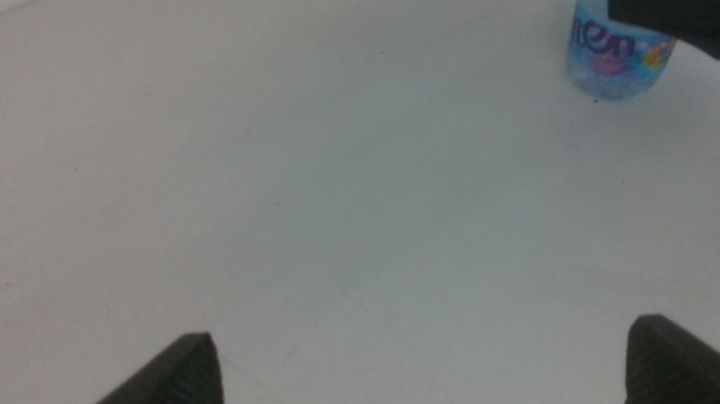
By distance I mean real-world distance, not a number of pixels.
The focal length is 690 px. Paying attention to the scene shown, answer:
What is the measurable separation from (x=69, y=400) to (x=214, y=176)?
0.153 m

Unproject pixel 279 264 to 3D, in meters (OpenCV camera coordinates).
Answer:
(-0.046, 0.036, 0.405)

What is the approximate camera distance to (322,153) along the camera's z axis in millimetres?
453

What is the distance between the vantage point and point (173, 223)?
0.430 metres

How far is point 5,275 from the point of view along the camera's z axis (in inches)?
16.45

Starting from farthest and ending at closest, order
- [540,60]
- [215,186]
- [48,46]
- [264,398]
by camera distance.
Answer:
[48,46] > [540,60] > [215,186] > [264,398]

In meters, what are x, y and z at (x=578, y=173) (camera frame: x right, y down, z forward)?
(0.137, -0.018, 0.424)

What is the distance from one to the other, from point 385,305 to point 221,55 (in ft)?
0.792

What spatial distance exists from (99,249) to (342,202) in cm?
14.5

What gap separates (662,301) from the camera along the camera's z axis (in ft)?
1.212

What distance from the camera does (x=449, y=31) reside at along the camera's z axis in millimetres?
511

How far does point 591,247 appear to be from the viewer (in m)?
0.393

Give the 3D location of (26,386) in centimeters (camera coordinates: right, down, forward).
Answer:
(-17.3, 9.6, 37.6)

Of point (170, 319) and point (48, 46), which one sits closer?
point (170, 319)

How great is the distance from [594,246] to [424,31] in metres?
0.214

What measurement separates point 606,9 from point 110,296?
1.086 ft

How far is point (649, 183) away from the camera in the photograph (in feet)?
1.359

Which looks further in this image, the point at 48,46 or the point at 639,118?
the point at 48,46

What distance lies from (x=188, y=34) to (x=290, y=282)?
0.238m

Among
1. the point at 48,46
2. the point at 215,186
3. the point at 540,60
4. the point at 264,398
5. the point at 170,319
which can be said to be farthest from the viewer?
the point at 48,46

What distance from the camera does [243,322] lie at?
1.266 ft

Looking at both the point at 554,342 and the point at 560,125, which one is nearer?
the point at 554,342

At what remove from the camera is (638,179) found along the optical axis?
1.367 feet
